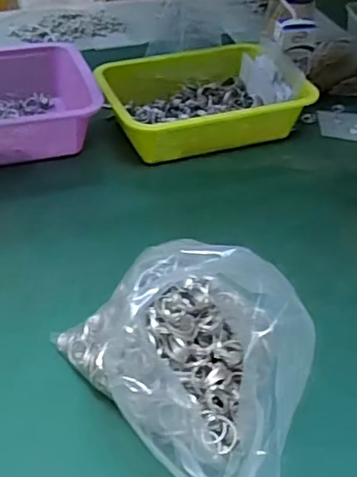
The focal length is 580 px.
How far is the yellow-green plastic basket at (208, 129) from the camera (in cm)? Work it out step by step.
Edges: (117, 124), (316, 86)
Real span ≈ 28.3 cm
Span in pixels = √((316 − 117)² + (124 − 86)²) = 203 px
Depth = focal length × real span ÷ span in pixels = 580 × 28.3 ÷ 203 = 80.9 cm
